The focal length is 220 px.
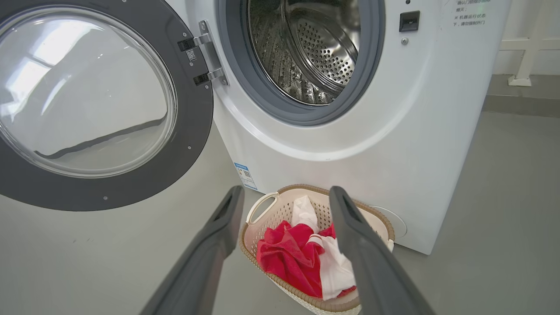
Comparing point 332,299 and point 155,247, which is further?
point 155,247

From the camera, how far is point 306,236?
0.455 m

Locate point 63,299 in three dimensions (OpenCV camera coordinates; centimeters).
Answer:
(-63.5, 42.2, 59.8)

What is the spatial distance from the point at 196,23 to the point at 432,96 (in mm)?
472

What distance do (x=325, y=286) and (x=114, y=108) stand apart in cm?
51.4

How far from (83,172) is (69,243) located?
26.31 inches

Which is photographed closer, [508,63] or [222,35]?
[222,35]

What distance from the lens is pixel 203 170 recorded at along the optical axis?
975 millimetres

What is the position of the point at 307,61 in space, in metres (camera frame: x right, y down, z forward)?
(0.090, -0.295, 0.665)

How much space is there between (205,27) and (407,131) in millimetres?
446

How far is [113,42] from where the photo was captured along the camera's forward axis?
0.371 meters

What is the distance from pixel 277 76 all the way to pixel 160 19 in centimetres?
28.3

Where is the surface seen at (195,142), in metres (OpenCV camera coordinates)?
(-0.199, -0.032, 0.518)

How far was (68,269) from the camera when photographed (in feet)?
2.267

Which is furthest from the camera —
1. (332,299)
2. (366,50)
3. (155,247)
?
(155,247)

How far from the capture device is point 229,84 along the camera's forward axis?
52.3 cm

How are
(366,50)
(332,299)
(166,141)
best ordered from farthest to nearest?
(166,141)
(332,299)
(366,50)

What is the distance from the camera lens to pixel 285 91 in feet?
1.784

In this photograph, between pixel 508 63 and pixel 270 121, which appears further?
pixel 508 63

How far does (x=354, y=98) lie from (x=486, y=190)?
0.496m

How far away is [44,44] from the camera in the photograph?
1.054 ft

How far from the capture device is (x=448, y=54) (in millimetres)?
236

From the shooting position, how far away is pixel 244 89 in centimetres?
50.2
